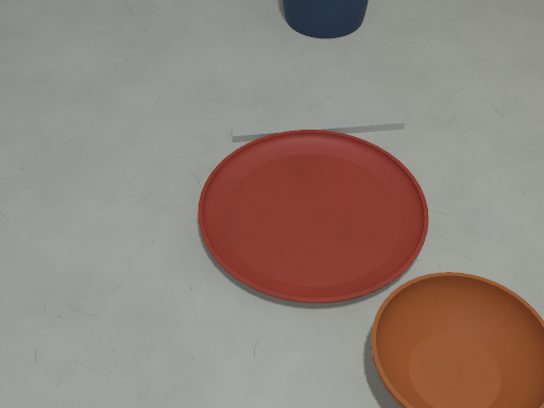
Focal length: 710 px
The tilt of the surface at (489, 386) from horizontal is 0 deg.
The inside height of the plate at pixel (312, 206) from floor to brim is 1 cm.
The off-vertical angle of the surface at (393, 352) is 50 deg.
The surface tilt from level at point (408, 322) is 42 deg.
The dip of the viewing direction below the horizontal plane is 48 deg.
